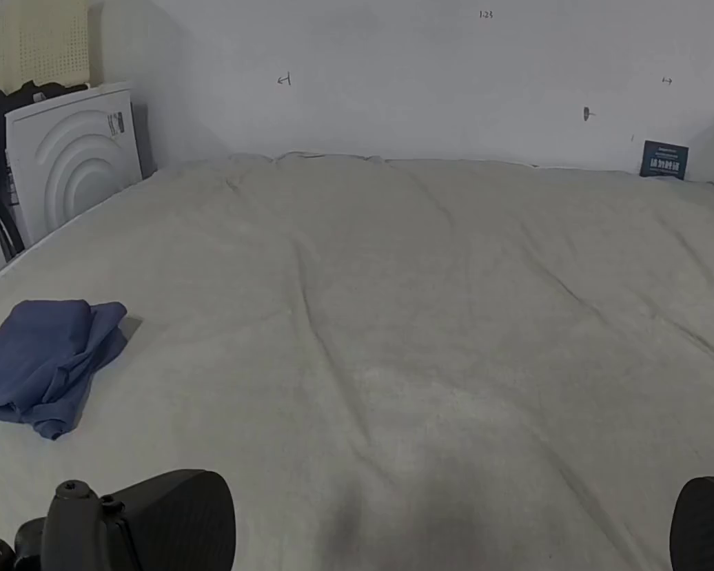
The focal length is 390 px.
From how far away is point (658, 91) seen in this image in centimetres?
87.3

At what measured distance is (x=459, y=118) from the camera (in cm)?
110.9

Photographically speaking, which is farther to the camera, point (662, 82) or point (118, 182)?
point (118, 182)

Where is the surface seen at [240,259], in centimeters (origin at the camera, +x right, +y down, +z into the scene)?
(-17.3, -3.8, 57.3)

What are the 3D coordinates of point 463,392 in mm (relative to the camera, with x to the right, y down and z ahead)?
(89, 93, 322)

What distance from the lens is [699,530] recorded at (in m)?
0.051

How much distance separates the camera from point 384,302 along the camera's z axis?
1.471 feet

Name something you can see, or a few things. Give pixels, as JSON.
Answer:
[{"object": "shirt", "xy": [47, 364]}]

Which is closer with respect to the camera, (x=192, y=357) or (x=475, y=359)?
(x=475, y=359)

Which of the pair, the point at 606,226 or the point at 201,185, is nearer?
the point at 606,226

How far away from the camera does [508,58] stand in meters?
0.981

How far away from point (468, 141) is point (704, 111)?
2.719ft

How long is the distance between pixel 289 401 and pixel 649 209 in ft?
2.624

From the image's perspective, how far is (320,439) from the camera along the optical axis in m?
0.296

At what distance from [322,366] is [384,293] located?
13.6 centimetres

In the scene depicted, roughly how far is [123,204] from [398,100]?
2.749ft

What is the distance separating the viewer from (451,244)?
565 millimetres
